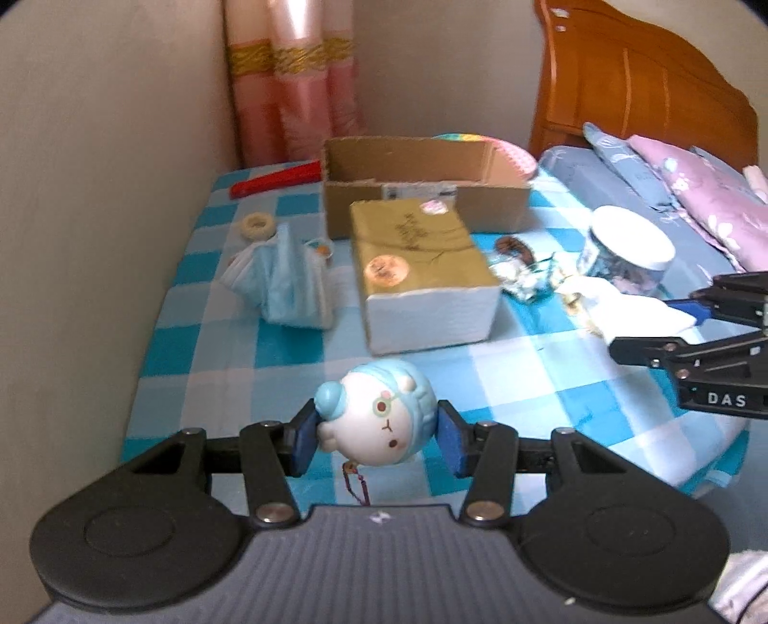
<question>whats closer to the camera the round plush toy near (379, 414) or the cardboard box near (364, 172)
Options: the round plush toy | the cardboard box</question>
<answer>the round plush toy</answer>
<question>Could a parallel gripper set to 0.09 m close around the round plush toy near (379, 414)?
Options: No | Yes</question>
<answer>Yes</answer>
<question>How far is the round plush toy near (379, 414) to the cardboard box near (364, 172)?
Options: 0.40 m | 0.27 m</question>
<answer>0.40 m</answer>
